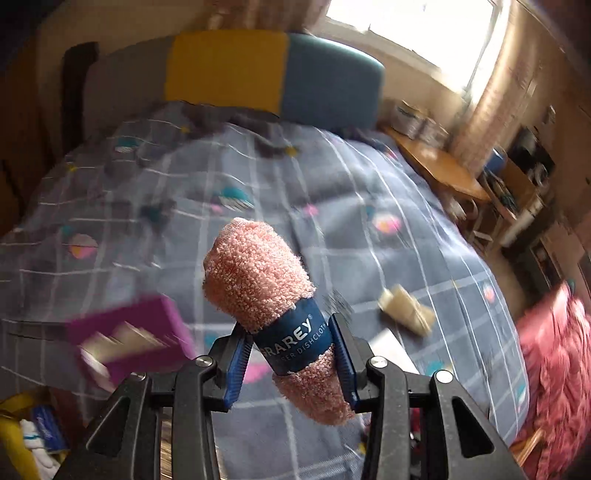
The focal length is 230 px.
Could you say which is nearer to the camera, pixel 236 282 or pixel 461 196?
pixel 236 282

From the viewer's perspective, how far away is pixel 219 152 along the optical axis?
0.46 meters

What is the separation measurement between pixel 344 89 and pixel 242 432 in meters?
0.92

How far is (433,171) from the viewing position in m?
0.72

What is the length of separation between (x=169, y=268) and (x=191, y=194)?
6.36 inches

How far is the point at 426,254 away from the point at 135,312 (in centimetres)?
50.0

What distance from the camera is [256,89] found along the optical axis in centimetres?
57.1

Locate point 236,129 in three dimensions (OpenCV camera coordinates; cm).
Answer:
(-14.8, -35.9, 54.8)

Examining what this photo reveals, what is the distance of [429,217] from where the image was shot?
0.56m

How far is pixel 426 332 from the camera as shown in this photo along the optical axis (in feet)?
1.05

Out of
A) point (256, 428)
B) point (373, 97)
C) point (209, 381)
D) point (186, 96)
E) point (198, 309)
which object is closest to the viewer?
point (209, 381)

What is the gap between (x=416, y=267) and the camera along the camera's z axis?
15.94 inches

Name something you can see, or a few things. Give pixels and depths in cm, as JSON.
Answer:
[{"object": "rolled pink dishcloth", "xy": [258, 273], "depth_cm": 9.5}, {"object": "wooden desk", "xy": [439, 166], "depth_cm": 79.4}]

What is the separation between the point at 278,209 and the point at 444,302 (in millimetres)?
396

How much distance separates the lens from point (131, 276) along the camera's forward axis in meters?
0.29

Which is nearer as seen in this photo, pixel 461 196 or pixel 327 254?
pixel 327 254

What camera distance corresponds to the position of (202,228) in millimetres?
379

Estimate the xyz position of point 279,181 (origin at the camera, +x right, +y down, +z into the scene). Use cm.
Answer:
(-2.4, -17.4, 49.8)
